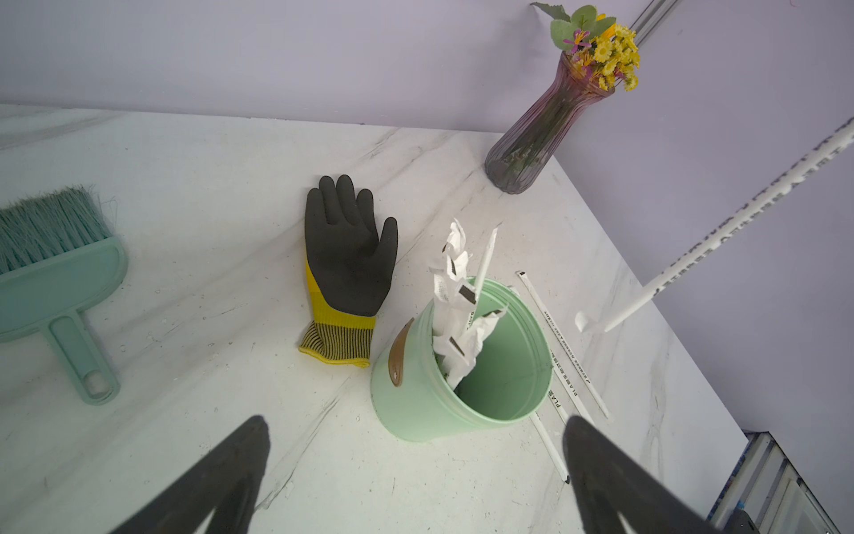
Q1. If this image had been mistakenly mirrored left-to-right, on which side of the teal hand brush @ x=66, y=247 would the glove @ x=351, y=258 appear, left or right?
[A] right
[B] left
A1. B

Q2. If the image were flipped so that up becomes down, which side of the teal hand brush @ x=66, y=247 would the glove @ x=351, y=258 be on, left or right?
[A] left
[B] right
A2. B

